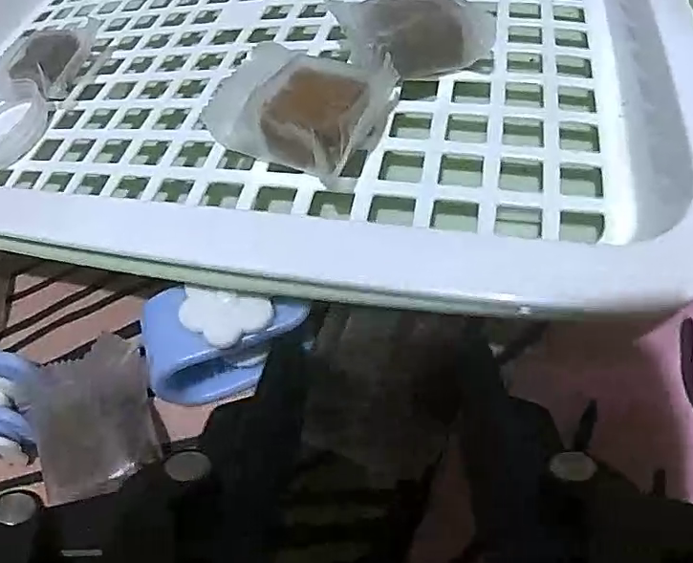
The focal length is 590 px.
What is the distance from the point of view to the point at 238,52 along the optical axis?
19.9 cm

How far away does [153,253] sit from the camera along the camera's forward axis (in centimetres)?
11.9

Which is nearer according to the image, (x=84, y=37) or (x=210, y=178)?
(x=210, y=178)

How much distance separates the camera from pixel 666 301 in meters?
0.096

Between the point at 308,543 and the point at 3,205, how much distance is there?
0.370ft

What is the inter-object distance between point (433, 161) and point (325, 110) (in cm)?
3.2

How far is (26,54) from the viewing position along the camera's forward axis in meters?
0.200

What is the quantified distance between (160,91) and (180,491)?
0.516ft

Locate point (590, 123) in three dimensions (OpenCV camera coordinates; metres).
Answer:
(0.069, -0.044, 0.152)

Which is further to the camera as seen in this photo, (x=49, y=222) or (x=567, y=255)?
(x=49, y=222)

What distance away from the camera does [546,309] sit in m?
0.101

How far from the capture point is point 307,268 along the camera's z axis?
0.365 ft

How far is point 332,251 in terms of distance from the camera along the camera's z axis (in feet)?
0.368

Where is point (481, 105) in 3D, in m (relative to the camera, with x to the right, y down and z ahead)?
(0.039, -0.051, 0.162)

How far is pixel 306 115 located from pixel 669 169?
9.2 centimetres

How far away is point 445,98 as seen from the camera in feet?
0.544

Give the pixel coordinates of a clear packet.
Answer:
(371, 395)

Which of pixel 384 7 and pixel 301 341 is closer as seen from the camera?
pixel 301 341
